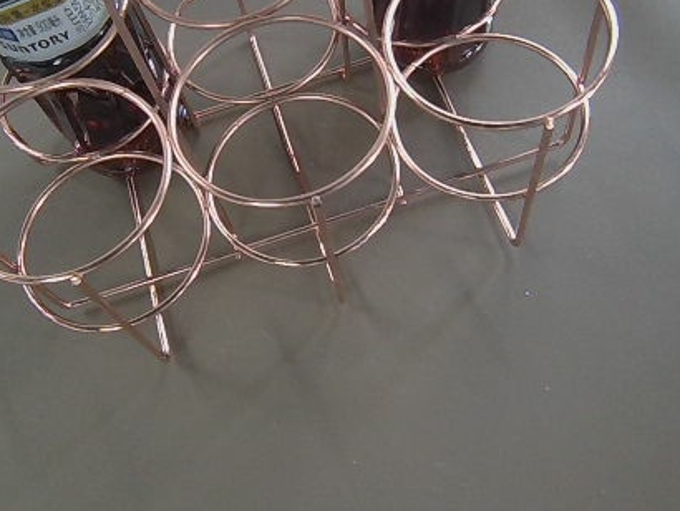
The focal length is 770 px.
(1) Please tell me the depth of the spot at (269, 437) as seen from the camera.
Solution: 356 millimetres
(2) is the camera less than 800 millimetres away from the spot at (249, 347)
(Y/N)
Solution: Y
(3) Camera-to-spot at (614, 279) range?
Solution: 369 millimetres
